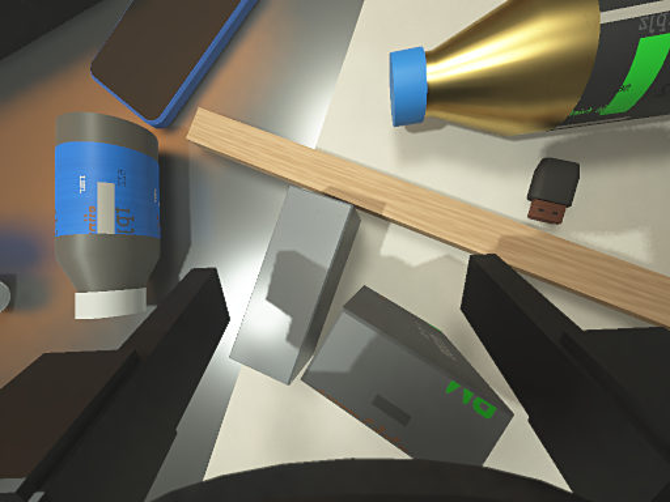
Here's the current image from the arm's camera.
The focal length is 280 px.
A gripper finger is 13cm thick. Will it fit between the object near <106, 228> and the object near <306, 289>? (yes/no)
no

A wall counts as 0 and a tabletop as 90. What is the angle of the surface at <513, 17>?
approx. 64°

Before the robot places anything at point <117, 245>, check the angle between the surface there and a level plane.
approx. 53°

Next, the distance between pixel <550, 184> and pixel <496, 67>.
approx. 6cm

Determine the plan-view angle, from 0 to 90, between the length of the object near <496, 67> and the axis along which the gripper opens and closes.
approx. 1°

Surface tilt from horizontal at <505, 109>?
approx. 68°

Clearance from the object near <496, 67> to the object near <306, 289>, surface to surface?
approx. 4cm

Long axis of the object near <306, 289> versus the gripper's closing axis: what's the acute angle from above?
approx. 67°

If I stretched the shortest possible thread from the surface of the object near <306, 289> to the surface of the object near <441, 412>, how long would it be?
approx. 1cm

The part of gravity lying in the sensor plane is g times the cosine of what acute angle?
approx. 80°

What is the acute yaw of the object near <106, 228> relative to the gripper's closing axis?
approx. 89°

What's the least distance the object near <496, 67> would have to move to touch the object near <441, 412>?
approx. 8cm

